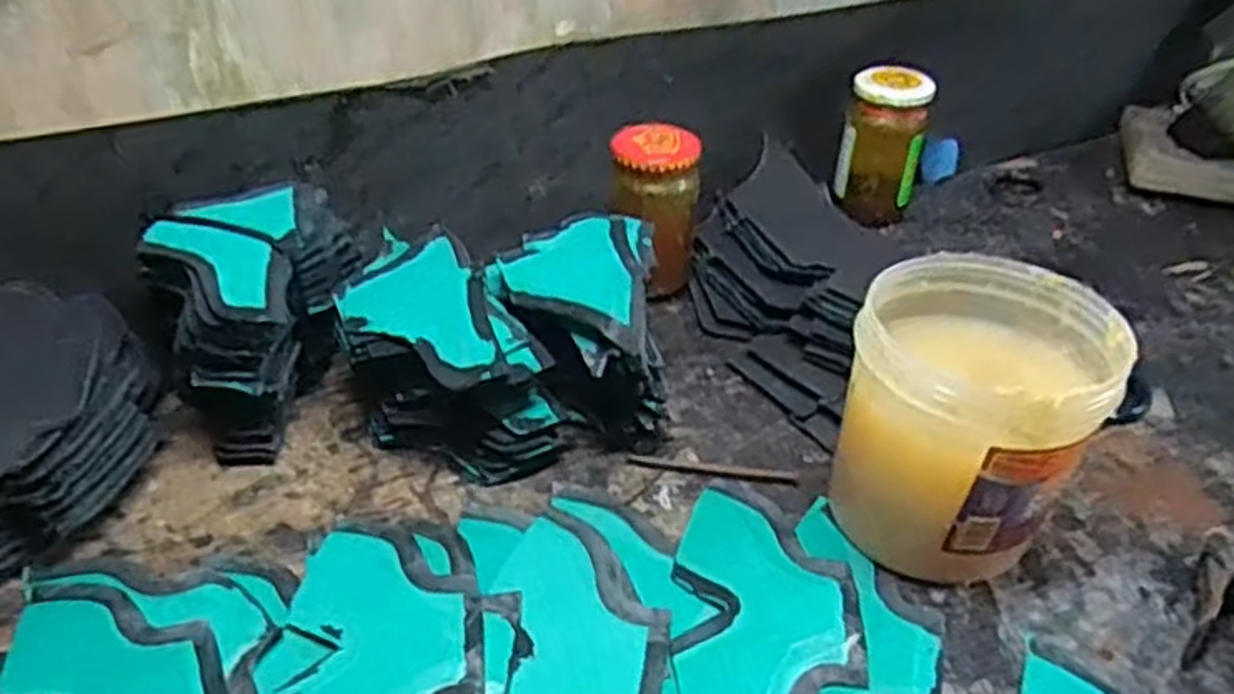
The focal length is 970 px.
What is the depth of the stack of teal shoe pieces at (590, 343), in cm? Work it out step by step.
Edges: (614, 214), (614, 442)
Actual size: about 13.8 cm
Size in pixels = 442 - 214 = 228 px
Depth = focal length * actual size / size in pixels = 970 * 13.8 / 228 = 58.7 cm
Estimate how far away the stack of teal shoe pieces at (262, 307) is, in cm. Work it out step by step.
Edges: (255, 189), (255, 465)
Actual size: about 16.3 cm
Size in pixels = 465 - 189 = 276 px
Depth = focal length * actual size / size in pixels = 970 * 16.3 / 276 = 57.3 cm
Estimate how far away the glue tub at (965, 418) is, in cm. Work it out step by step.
Edges: (967, 252), (967, 584)
Actual size: about 17.0 cm
Size in pixels = 584 - 252 = 332 px
Depth = focal length * actual size / size in pixels = 970 * 17.0 / 332 = 49.7 cm
